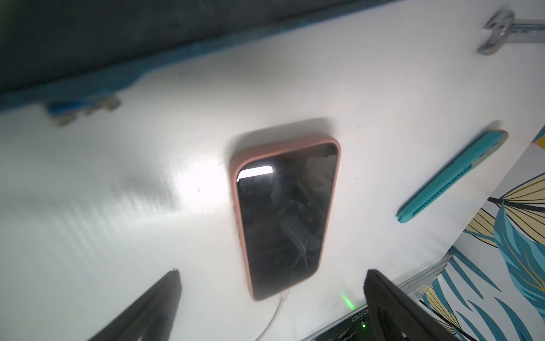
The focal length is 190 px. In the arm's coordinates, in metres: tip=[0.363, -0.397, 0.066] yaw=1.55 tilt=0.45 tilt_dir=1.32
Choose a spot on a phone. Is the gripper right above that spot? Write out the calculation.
Phone: pixel (283, 218)
Where the gripper would land: (247, 222)
Error right in the image ~ 0.025 m
Error up in the image ~ -0.006 m (as if seen from straight overhead; perspective puts the point's pixel above the landing spot)
Image right, in the arm's axes = (cos(yaw), sin(yaw)) = (cos(1.55), sin(1.55)) = (0.021, 1.000)
Image up, in the arm's axes = (-sin(yaw), cos(yaw)) = (-1.000, 0.021)
Move = error right * image right + error up * image up = 0.025 * (0.021, 1.000) + (-0.006) * (-1.000, 0.021) = (0.007, 0.025) m
New position = tip + move = (0.363, -0.397) + (0.007, 0.025) = (0.370, -0.372) m
Distance to move = sqrt(0.007**2 + 0.025**2) = 0.026 m
Lined up (within 0.02 m)? 0.026 >= 0.02, so no
